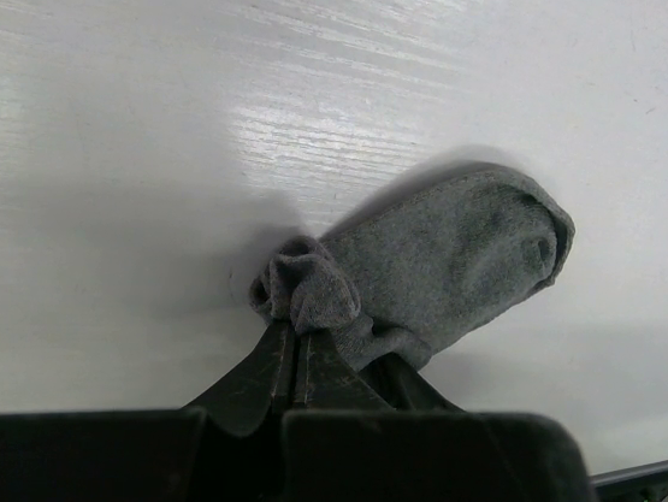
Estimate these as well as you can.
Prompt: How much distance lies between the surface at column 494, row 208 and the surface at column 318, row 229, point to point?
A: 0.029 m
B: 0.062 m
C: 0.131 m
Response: B

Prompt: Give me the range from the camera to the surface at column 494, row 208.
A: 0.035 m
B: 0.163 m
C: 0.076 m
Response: B

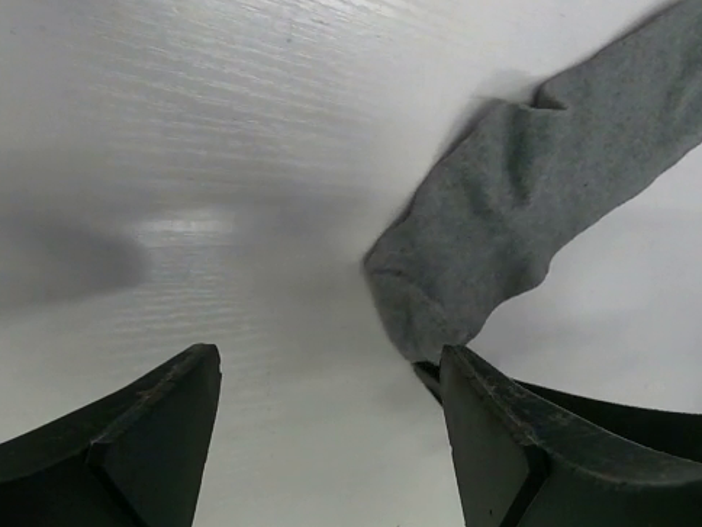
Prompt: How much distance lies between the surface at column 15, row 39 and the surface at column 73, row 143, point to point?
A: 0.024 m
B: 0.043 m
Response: A

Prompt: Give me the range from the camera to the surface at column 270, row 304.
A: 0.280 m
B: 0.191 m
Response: B

